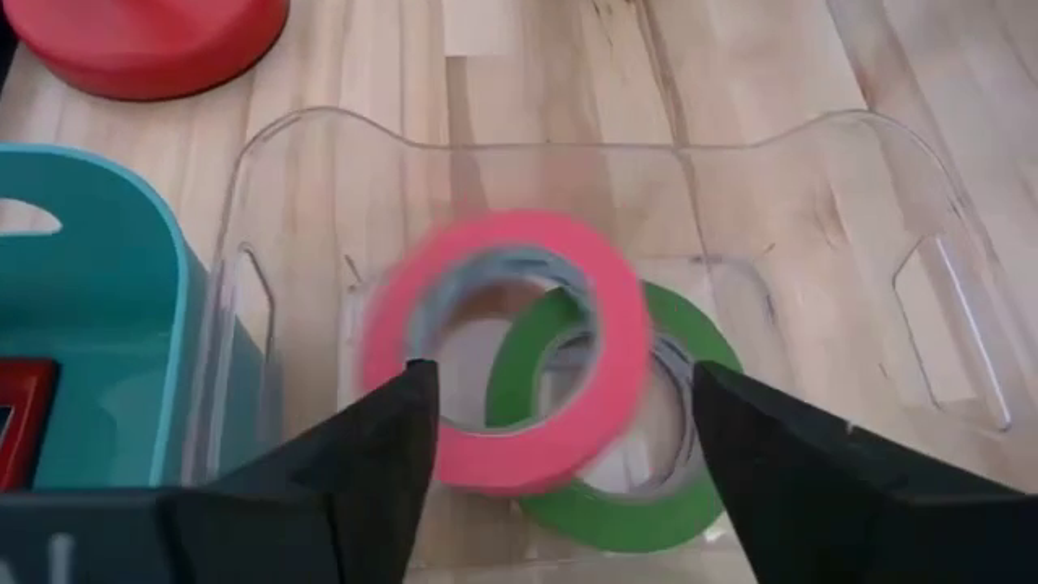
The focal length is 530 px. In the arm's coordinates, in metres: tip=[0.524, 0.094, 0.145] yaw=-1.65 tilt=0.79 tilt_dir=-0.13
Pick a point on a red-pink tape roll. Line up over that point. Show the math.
Red-pink tape roll: at (516, 461)
Spot straight below the gripper: (541, 453)
Gap right in the picture ≈ -0.009 m
Gap up in the picture ≈ -0.003 m
Picture right, in the arm's axes = (cos(yaw), sin(yaw)) = (cos(-1.65), sin(-1.65)) = (-0.079, -0.997)
Picture up, in the arm's axes = (-sin(yaw), cos(yaw)) = (0.997, -0.079)
Move = gap right * picture right + gap up * picture up = -0.009 * (-0.079, -0.997) + (-0.003) * (0.997, -0.079) = (-0.002, 0.009) m
Goal = tip + move = (0.524, 0.094) + (-0.002, 0.009) = (0.522, 0.103) m
Distance to move = sqrt((-0.002)^2 + 0.009^2) = 0.009 m
Lined up before the move (within 0.02 m)? 0.009 < 0.02, so yes
